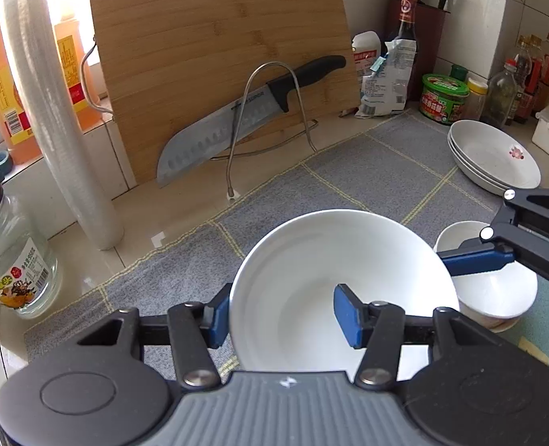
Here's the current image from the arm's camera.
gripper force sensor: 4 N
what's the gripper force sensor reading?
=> the gripper force sensor reads 4 N.
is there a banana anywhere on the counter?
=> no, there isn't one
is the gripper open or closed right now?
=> it's open
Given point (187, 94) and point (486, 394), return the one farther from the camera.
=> point (187, 94)
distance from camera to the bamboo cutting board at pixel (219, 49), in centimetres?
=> 30.2
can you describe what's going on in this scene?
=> a black robot gripper is reaching over a kitchen counter, right by a big white bowl on a grey mat. a large knife with a dark handle sits in front of a wooden board at the back, next to a bent metal stand. jars, bottles and other white dishes are around the edges.
